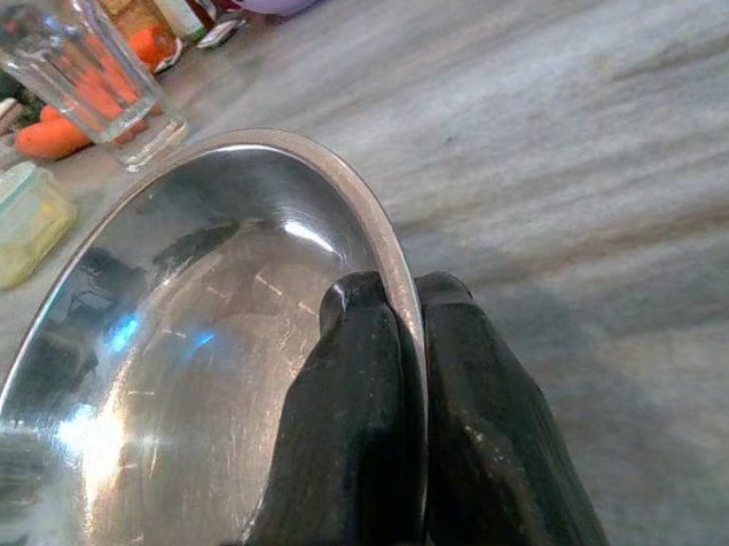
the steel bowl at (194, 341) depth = 16.1 cm
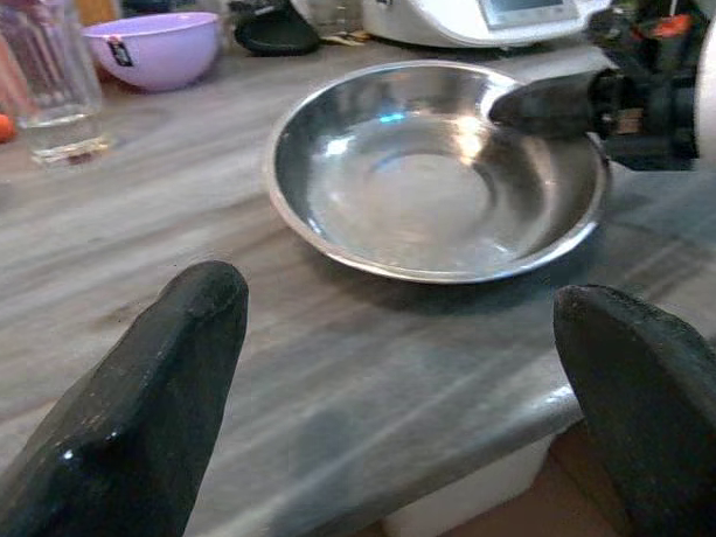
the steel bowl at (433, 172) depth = 26.4 cm
